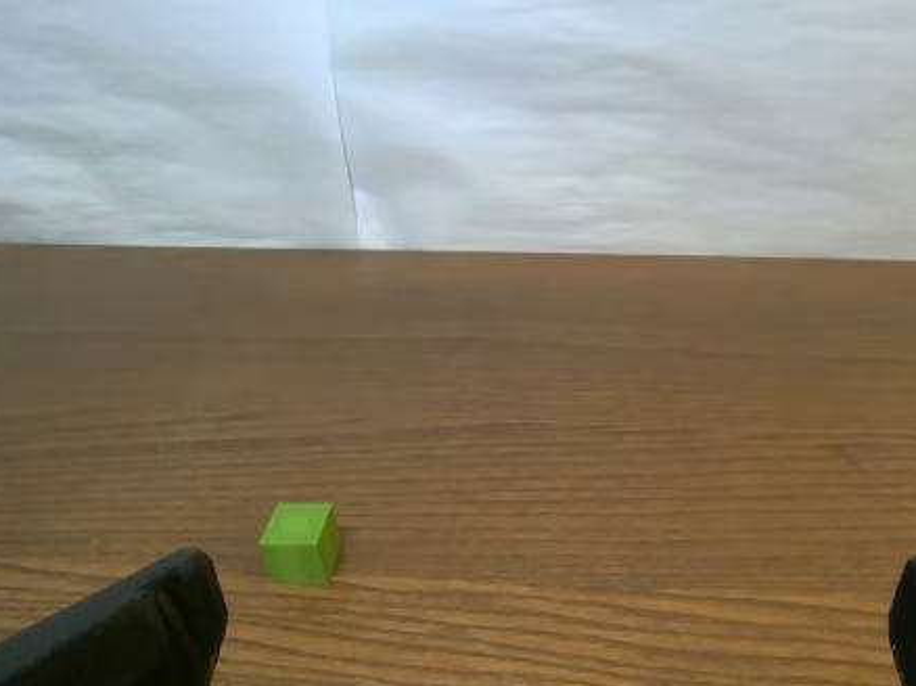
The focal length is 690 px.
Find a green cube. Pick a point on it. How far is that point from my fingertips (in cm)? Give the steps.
Where the fingertips would meet: pixel (555, 594), depth ≈ 9.9 cm
Green cube: pixel (302, 542), depth ≈ 30.7 cm
Forward = object depth - fingertip depth = 30.7 - 9.9 = 20.8 cm
Right of the fingertips ≈ -11.3 cm
Down from the fingertips ≈ 4.1 cm
Distance = √(forward² + right² + down²) = √(20.8² + (-11.3)² + 4.1²) = 24.0 cm
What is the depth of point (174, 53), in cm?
56.4
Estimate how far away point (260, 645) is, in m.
0.29
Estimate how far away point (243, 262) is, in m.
0.63
